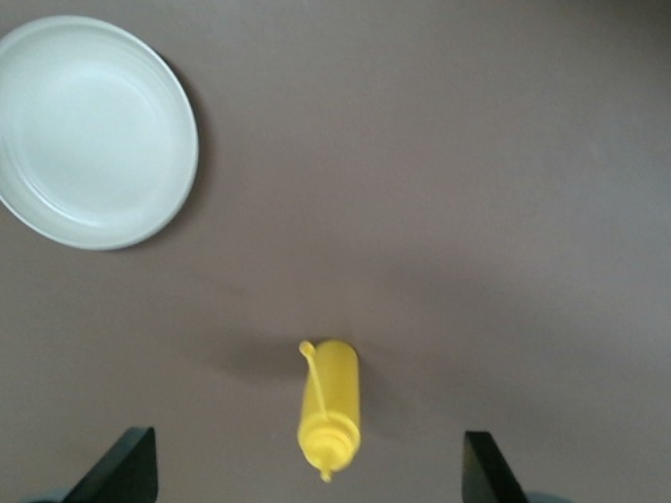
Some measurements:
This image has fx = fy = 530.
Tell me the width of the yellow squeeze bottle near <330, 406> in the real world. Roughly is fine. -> 2 inches
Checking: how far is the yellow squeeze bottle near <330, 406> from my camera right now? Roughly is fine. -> 16 inches
